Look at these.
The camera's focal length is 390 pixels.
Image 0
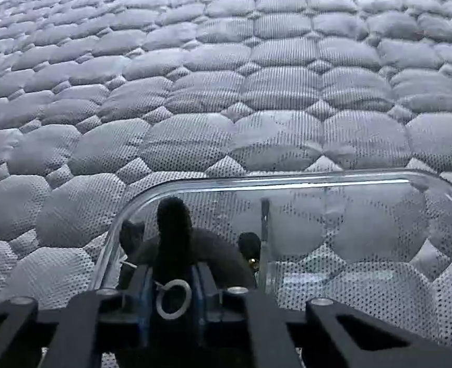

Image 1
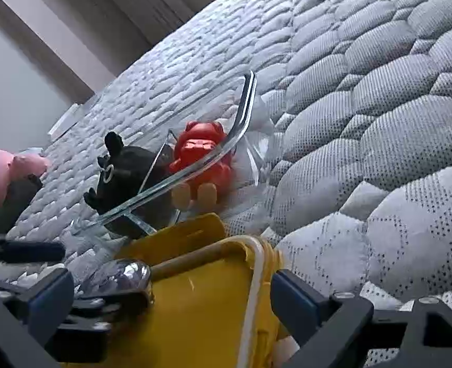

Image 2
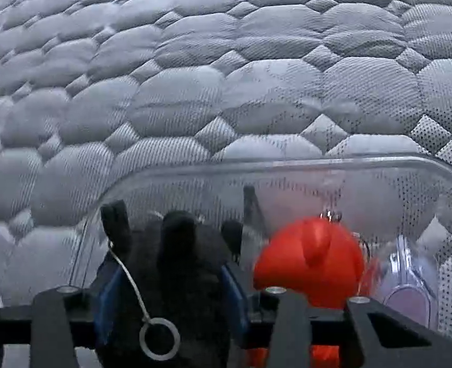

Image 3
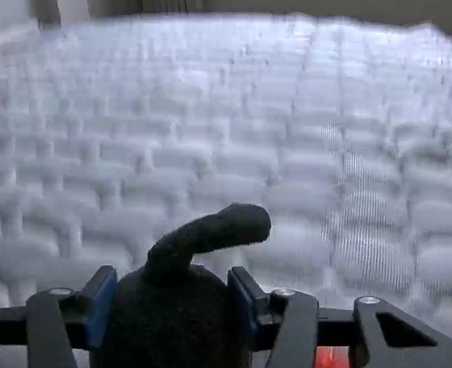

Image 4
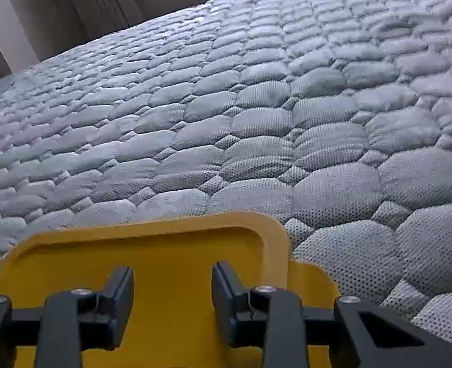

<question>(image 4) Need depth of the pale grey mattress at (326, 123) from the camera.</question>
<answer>370 mm</answer>
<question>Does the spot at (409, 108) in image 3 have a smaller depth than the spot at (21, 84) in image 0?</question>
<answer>No</answer>
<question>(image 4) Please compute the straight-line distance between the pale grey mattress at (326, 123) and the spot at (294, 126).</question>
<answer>34 mm</answer>
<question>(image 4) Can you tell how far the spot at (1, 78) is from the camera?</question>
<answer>1434 mm</answer>
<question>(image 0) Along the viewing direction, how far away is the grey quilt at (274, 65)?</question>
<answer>368 mm</answer>
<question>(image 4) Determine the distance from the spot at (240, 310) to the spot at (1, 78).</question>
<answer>1721 mm</answer>
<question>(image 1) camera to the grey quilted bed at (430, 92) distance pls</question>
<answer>223 mm</answer>
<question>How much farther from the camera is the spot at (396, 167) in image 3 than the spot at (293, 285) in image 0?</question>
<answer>182 mm</answer>
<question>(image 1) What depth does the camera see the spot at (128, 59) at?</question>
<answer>2084 mm</answer>
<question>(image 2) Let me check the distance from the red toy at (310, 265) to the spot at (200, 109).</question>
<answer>153 mm</answer>
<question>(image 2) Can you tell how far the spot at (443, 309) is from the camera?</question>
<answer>173 mm</answer>
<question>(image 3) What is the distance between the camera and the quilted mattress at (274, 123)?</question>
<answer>488 mm</answer>
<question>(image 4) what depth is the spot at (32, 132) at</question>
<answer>629 mm</answer>
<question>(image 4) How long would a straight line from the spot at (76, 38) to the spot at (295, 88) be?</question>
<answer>1844 mm</answer>
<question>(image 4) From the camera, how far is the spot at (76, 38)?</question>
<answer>1913 mm</answer>
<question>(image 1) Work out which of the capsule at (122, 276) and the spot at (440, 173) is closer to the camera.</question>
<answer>The spot at (440, 173)</answer>
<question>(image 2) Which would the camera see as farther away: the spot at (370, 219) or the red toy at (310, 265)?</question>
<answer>The spot at (370, 219)</answer>
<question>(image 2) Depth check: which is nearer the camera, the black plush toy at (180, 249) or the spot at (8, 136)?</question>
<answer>The black plush toy at (180, 249)</answer>
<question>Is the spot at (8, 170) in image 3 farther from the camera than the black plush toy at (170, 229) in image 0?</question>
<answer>Yes</answer>
